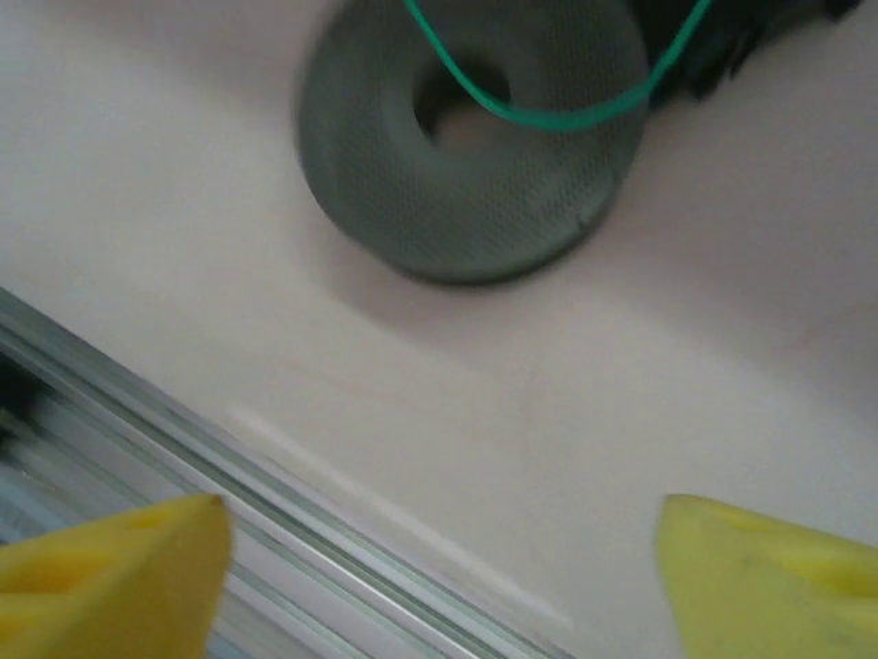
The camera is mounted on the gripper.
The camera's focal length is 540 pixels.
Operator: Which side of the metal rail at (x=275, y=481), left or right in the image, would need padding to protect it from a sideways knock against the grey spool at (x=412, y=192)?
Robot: Right.
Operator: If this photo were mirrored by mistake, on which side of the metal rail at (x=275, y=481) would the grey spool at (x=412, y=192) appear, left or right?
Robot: Left.
